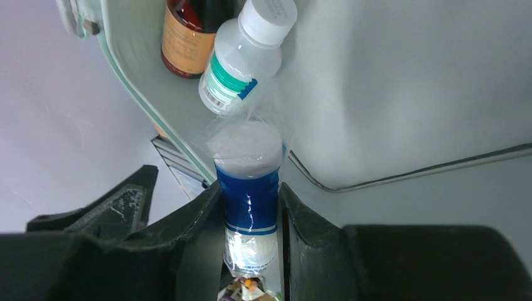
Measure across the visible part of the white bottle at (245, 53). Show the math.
Physical size ≈ 4.4 cm
Opposite edges: (214, 42), (280, 66)
Size in the image = √((280 − 214)² + (66 − 42)²) = 70 px
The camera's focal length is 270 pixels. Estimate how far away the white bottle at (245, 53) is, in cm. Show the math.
Depth = focal length × physical size / size in the image = 270 × 4.4 / 70 = 17.0 cm
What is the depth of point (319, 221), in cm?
8.2
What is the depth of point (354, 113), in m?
0.18
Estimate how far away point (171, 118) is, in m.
0.22
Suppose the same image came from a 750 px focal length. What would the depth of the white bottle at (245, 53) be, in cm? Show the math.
Depth = focal length × physical size / size in the image = 750 × 4.4 / 70 = 47.1 cm
